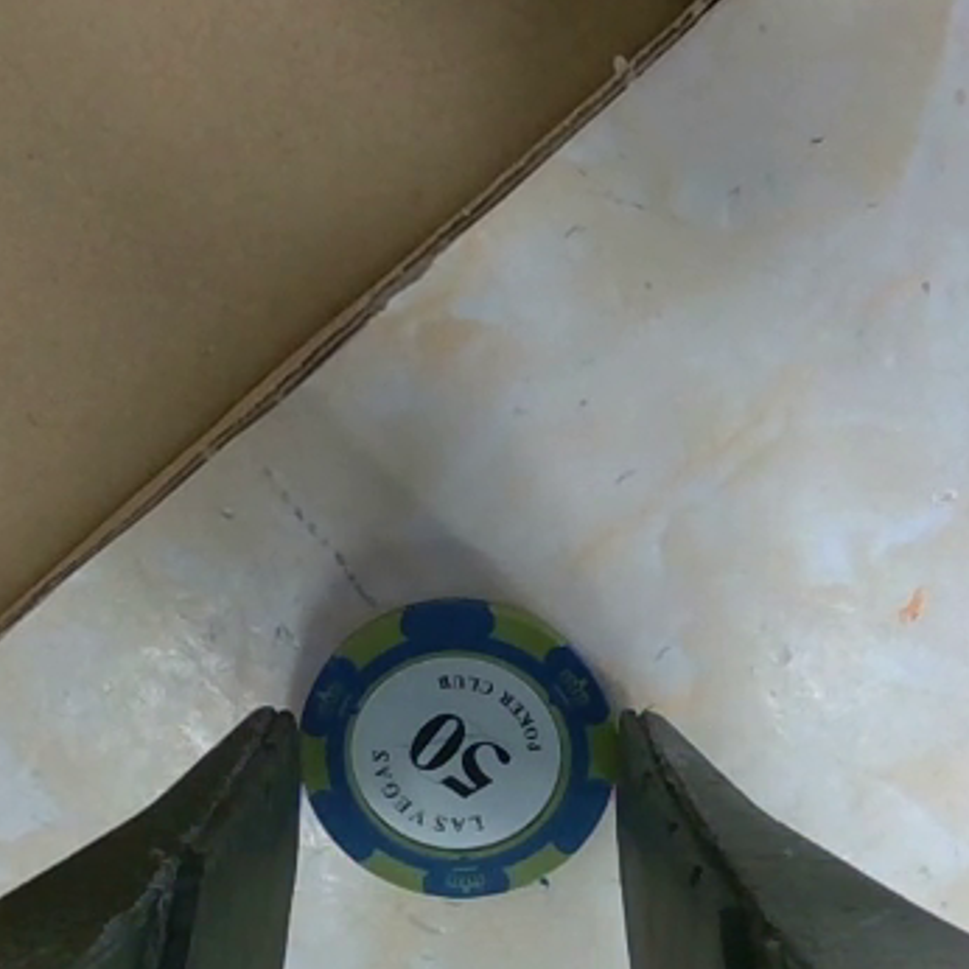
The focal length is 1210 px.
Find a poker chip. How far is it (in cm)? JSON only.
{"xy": [457, 707], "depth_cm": 14.8}
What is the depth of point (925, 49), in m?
0.128
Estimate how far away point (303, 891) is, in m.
0.165
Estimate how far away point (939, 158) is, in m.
0.131
